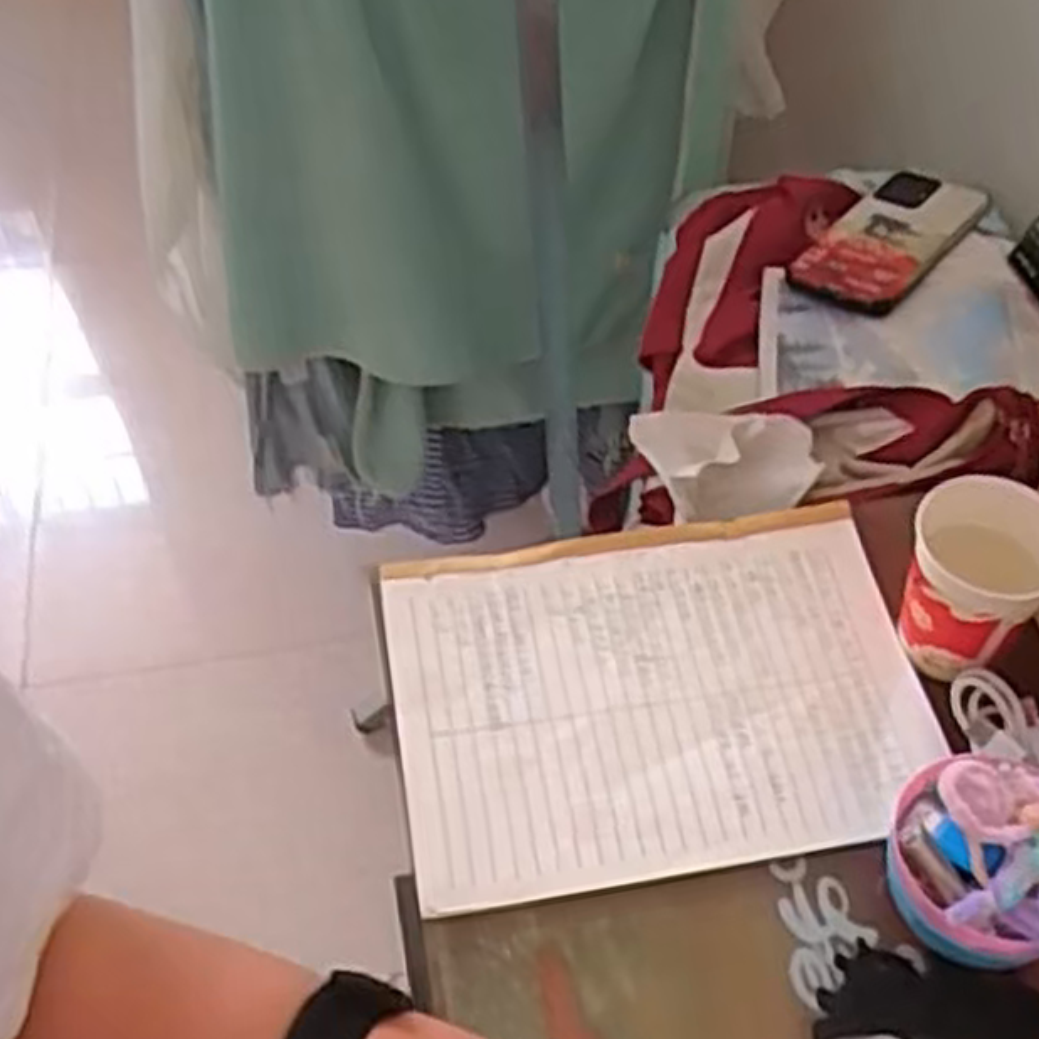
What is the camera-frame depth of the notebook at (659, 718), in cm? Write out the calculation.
Edges: (397, 761), (925, 689)
Actual size across the view ≈ 26.1 cm
Apparent size = √((925 − 397)² + (761 − 689)²) = 533 px
Focal length ≈ 1280 px
Depth = focal length × actual size ÷ apparent size = 1280 × 26.1 ÷ 533 = 62.7 cm
